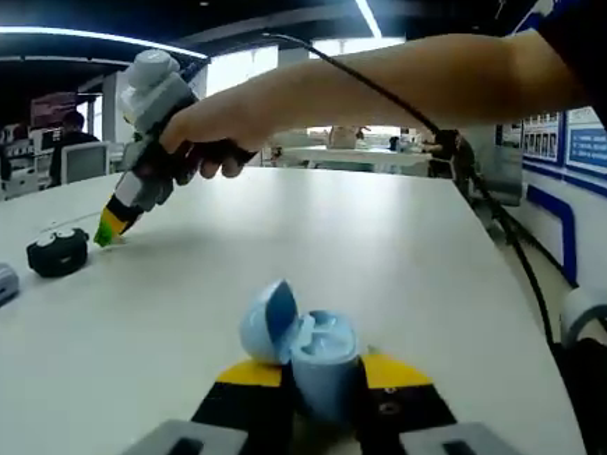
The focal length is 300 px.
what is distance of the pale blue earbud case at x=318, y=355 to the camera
~4 inches
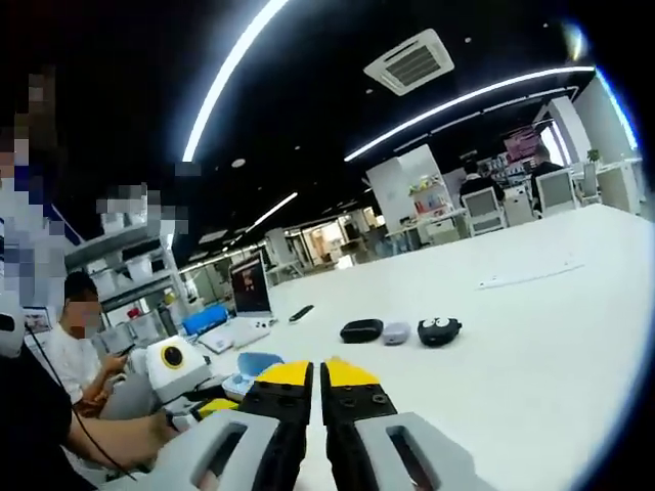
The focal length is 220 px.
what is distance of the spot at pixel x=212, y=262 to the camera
~208 inches
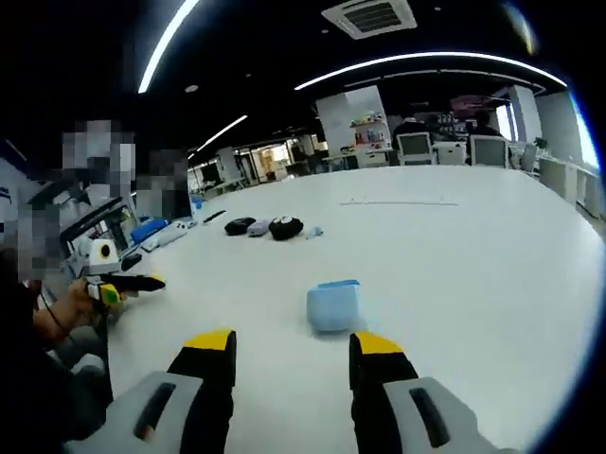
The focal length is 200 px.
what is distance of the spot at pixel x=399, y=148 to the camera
~83 inches
